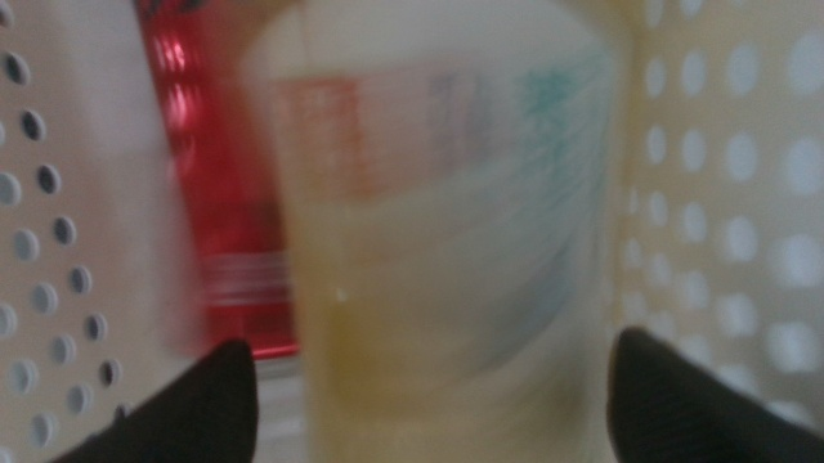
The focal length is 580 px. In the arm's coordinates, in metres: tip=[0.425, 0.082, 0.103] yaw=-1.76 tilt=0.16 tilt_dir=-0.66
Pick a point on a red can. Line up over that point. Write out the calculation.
Red can: pixel (213, 192)
Where the gripper would land: (406, 271)
Gap right in the image ≈ -0.063 m
Gap up in the image ≈ 0.030 m
Image right, in the arm's axes = (cos(yaw), sin(yaw)) = (cos(-1.76), sin(-1.76)) = (-0.188, -0.982)
Image up, in the arm's axes = (-sin(yaw), cos(yaw)) = (0.982, -0.188)
Move = gap right × image right + gap up × image up = -0.063 × (-0.188, -0.982) + 0.030 × (0.982, -0.188) = (0.041, 0.056) m
Target = tip + move = (0.425, 0.082) + (0.041, 0.056) = (0.466, 0.138) m
Distance to move = √(0.041² + 0.056²) = 0.069 m
Lined up to begin with (within 0.02 m)? 0.069 ≥ 0.02, so no
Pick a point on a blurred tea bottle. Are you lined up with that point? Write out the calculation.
Blurred tea bottle: pixel (444, 245)
Where the gripper would land: (406, 271)
Gap right in the image ≈ 0.014 m
Gap up in the image ≈ 0.009 m
Image right, in the arm's axes = (cos(yaw), sin(yaw)) = (cos(-1.76), sin(-1.76)) = (-0.188, -0.982)
Image up, in the arm's axes = (-sin(yaw), cos(yaw)) = (0.982, -0.188)
Move = gap right × image right + gap up × image up = 0.014 × (-0.188, -0.982) + 0.009 × (0.982, -0.188) = (0.006, -0.015) m
Target = tip + move = (0.425, 0.082) + (0.006, -0.015) = (0.431, 0.067) m
Distance to move = √(0.006² + (-0.015)²) = 0.016 m
Lined up (within 0.02 m)? 0.016 < 0.02, so yes
